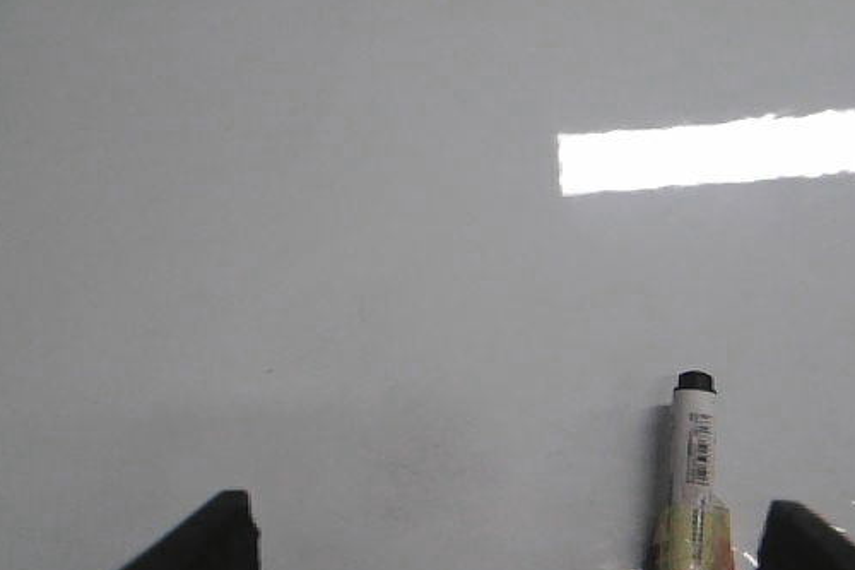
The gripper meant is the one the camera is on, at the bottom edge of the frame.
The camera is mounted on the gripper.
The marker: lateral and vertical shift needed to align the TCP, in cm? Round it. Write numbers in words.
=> Seven centimetres right, eleven centimetres down.
